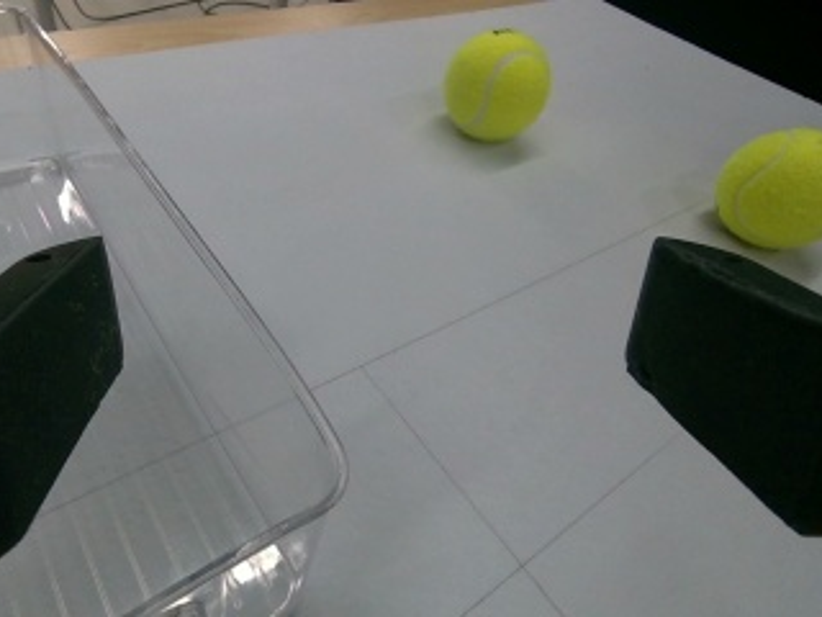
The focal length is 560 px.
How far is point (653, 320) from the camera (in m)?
0.087
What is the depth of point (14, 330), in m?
0.067
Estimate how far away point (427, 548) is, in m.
0.180
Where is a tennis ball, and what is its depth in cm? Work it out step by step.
Position in the image: (795, 176)
Edge pixels: (792, 129), (792, 245)
Size in the image = 245 - 129 = 116 px
True size ~ 6.2 cm
Distance = focal length * true size / size in the image = 560 * 6.2 / 116 = 29.9 cm
